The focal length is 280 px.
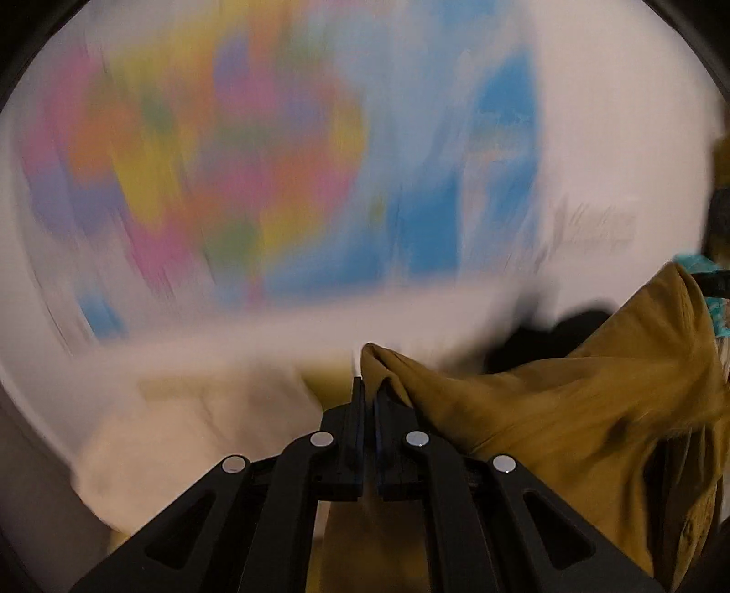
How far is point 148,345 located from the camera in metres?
0.367

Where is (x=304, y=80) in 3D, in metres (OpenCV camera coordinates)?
(-0.060, -0.231, 0.207)

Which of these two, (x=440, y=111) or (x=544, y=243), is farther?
(x=544, y=243)

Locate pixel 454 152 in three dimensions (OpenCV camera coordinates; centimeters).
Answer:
(10.3, -18.0, 27.2)

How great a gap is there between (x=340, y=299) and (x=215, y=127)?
0.262 metres

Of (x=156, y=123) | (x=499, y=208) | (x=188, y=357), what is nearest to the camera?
(x=156, y=123)

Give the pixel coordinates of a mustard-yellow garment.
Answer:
(570, 410)

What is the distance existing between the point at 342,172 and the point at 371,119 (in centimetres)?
6.6

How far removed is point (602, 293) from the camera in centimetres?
41.3

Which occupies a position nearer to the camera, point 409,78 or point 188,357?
point 409,78

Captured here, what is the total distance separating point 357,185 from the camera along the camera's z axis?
0.285 m

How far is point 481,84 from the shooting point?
223 millimetres

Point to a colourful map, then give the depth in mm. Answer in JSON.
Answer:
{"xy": [255, 159], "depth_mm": 249}

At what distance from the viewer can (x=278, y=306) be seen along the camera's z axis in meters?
0.357

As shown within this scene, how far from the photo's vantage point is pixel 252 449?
266 mm

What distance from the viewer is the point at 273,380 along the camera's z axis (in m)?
0.371

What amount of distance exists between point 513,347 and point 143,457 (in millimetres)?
596

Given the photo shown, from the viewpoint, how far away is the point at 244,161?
24.8 centimetres

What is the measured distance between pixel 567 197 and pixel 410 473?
43.7cm

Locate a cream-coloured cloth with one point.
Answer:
(191, 434)
